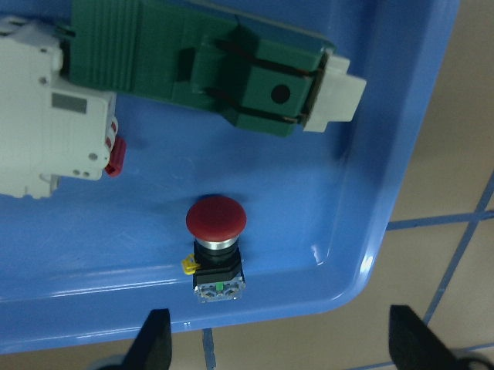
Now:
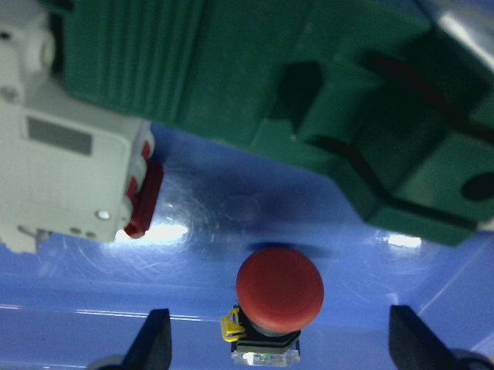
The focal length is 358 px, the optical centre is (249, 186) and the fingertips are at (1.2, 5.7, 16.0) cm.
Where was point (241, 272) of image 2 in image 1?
[189, 213]
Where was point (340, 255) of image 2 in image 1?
[257, 198]
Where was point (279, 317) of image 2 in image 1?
[217, 232]
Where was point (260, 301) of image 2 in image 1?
[203, 224]
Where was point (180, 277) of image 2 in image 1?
[148, 239]
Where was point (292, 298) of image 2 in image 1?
[224, 220]
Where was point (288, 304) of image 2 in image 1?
[222, 223]
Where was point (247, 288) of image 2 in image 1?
[193, 220]
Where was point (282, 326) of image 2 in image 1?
[220, 237]
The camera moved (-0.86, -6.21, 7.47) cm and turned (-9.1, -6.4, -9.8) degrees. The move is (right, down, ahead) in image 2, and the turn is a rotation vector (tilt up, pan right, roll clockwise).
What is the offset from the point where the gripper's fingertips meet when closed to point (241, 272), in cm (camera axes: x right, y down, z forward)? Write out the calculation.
Match in image 1: (189, 213)
Lens distortion: small
Corrected for the turn = (189, 213) rotated by (9.1, 6.4, 9.8) degrees = (230, 149)
Parallax in y = 149 − 272 = -123 px
Pixels from centre = 149 − 186 = -37 px
Depth = (focal length × move down − pixels from centre × move ahead) / parallax = (358 × (-6.21) − (-37) × 7.47) / (-123) = (-2223.18 − (-276.39)) / (-123) = -1946.79 / (-123) = 15.8 cm
Right of the camera = (x − centre x) × depth / focal length = (241 − 249) × 15.8 / 358 = -0.4 cm
Down from the camera = (y − centre y) × depth / focal length = (272 − 186) × 15.8 / 358 = 3.8 cm
From the fingertips = (right, down, depth) − fingertips = (-0.4, 3.8, 15.8) − (1.2, 5.7, 16.0) = (-1.6, -1.9, -0.2) cm
Is that point where the fingertips would close? no
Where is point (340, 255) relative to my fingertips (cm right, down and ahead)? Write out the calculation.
Match in image 1: (257, 198)
Lens distortion: small
Corrected for the turn = (257, 198) rotated by (9.1, 6.4, 9.8) degrees = (300, 146)
Parallax in y = 146 − 255 = -109 px
Pixels from centre = 146 − 186 = -40 px
Depth = (focal length × move down − pixels from centre × move ahead) / parallax = (358 × (-6.21) − (-40) × 7.47) / (-109) = (-2223.18 − (-298.8)) / (-109) = -1924.38 / (-109) = 17.7 cm
Right of the camera = (x − centre x) × depth / focal length = (340 − 249) × 17.7 / 358 = 4.5 cm
Down from the camera = (y − centre y) × depth / focal length = (255 − 186) × 17.7 / 358 = 3.4 cm
From the fingertips = (right, down, depth) − fingertips = (4.5, 3.4, 17.7) − (1.2, 5.7, 16.0) = (3.3, -2.3, 1.7) cm
Is that point where the fingertips would close? no
